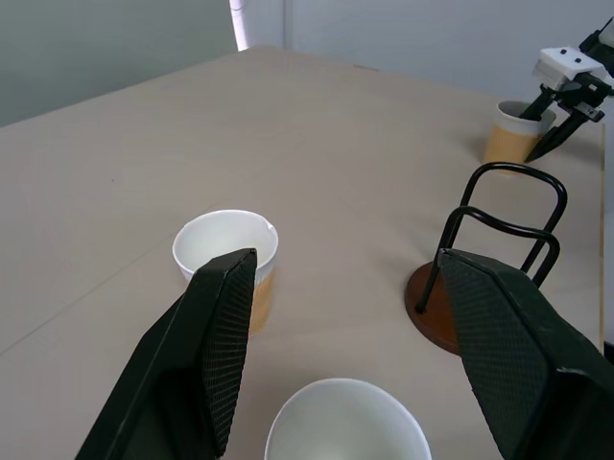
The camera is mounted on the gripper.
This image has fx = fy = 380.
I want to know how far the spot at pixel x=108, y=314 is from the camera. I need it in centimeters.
~29.7 centimeters
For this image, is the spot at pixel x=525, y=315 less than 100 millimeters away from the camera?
yep
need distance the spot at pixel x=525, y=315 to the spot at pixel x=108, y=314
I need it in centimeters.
~30.6 centimeters
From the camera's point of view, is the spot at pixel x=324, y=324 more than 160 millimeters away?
yep
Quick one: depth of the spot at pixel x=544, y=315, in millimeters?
~66 millimeters
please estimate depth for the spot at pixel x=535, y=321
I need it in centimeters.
~6.5 centimeters
